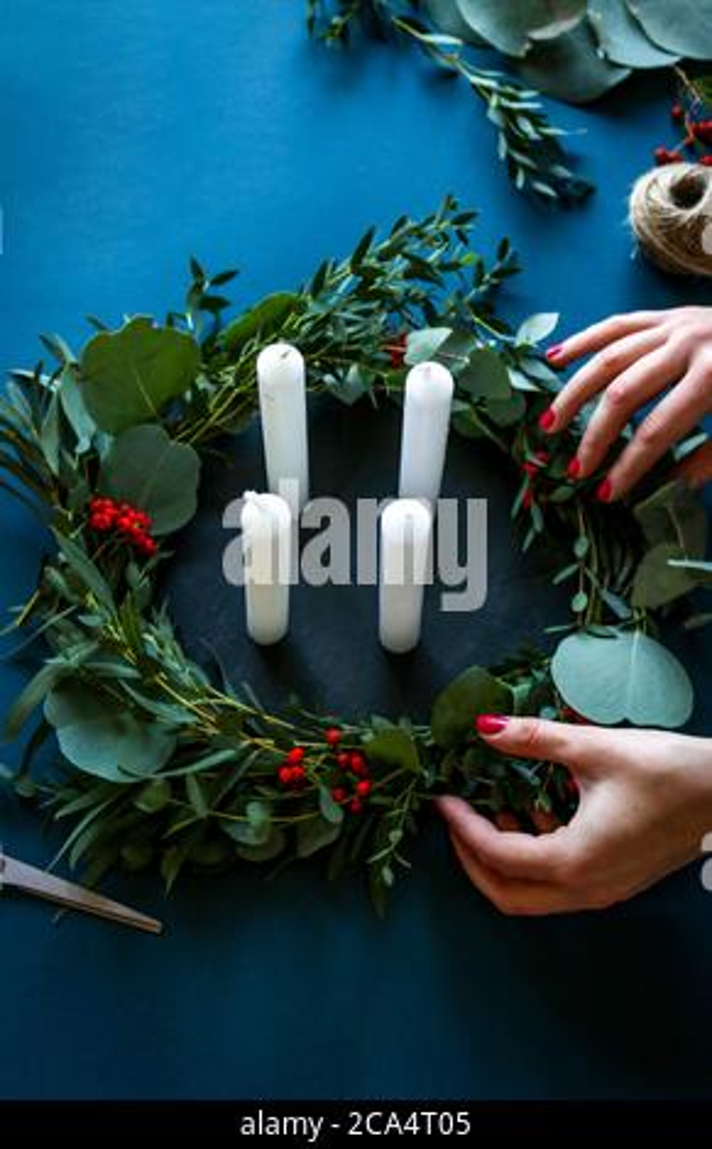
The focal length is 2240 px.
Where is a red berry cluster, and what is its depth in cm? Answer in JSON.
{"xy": [353, 781], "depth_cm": 107.1}
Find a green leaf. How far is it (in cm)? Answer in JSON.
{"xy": [622, 680], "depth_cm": 107.9}
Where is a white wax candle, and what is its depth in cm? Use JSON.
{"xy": [285, 421], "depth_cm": 110.9}
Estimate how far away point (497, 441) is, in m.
1.17
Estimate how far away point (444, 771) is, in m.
1.07
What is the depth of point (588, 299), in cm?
126.3
